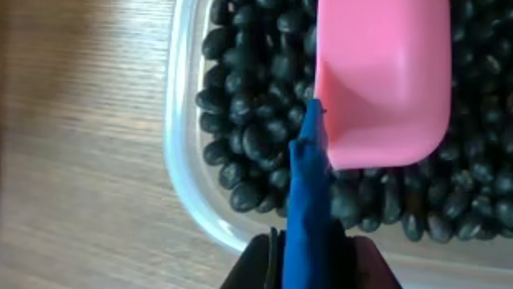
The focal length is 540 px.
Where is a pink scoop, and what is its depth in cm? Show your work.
Location: (383, 32)
Edge pixels: (317, 48), (449, 48)
Size in pixels = 449 - 317 = 132 px
Real size ≈ 3.7 cm
Depth = focal length × real size / size in pixels = 540 × 3.7 / 132 = 15.1 cm
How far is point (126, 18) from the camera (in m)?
0.276
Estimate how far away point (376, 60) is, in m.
0.141
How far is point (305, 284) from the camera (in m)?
0.072
